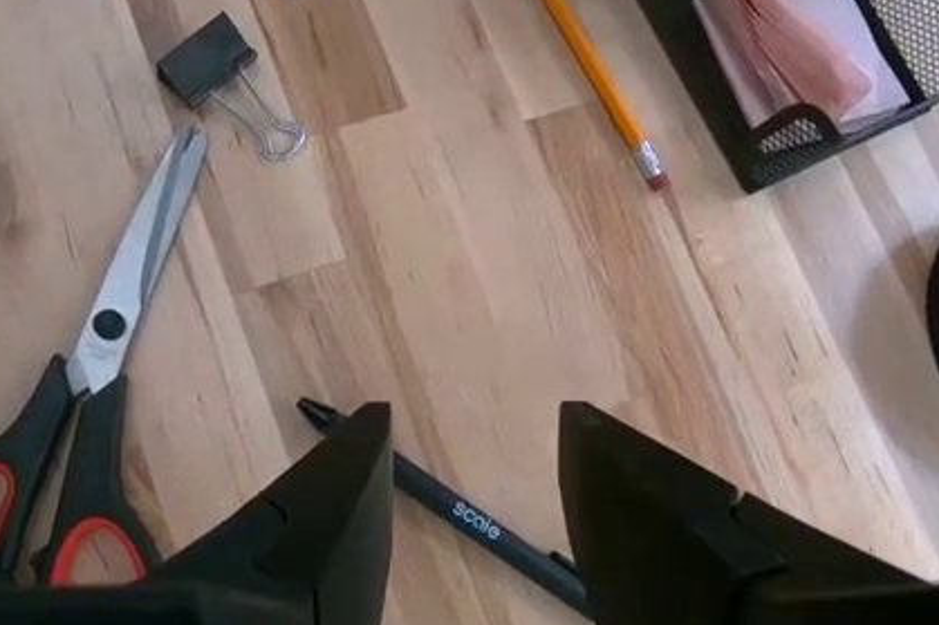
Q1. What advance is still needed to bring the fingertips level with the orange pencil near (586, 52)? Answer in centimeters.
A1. Around 22.3 cm to go.

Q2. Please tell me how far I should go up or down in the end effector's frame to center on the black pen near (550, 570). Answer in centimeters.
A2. The up/down offset of the black pen near (550, 570) from the tool axis, in the gripper's frame, is 11.9 cm down.

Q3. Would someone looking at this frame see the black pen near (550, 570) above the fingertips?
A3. No.

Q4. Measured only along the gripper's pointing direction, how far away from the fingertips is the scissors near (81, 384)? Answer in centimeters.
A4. 11.8 cm from the fingertips.

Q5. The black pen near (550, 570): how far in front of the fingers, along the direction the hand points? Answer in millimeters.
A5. Estimated 107 mm.

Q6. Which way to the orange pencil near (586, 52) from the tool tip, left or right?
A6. I'm going with right.

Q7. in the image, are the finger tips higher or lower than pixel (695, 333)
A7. In the image, the finger tips appear lower than pixel (695, 333).

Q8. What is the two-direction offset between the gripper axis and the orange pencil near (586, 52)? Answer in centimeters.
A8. Shift 5.9 cm to the right and 4.7 cm up.

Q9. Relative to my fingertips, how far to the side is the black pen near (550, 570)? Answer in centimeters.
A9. I'd say 3.5 cm to the right.

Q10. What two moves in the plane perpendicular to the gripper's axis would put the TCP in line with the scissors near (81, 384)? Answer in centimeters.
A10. In the tool frame, pointing the fingers straight at the scissors near (81, 384) calls for a shift of 12.2 cm to the left and 5.3 cm down.

